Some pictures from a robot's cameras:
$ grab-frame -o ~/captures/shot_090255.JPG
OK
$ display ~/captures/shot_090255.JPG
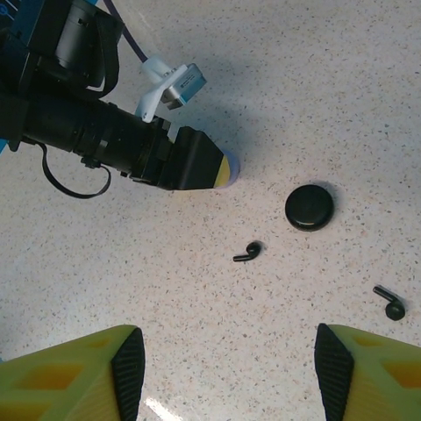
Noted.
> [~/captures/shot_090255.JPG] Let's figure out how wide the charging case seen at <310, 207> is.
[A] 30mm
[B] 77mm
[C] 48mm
C
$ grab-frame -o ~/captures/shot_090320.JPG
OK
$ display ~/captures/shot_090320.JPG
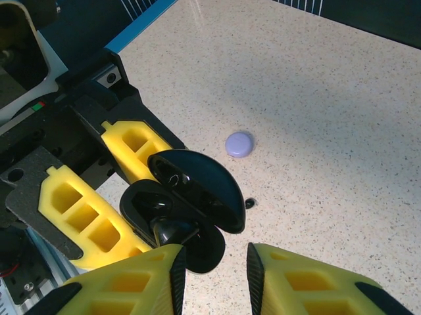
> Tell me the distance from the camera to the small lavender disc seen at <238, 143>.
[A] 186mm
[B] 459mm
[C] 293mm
B
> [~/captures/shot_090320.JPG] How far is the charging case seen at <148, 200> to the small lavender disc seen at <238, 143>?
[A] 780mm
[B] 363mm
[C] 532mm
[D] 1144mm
B
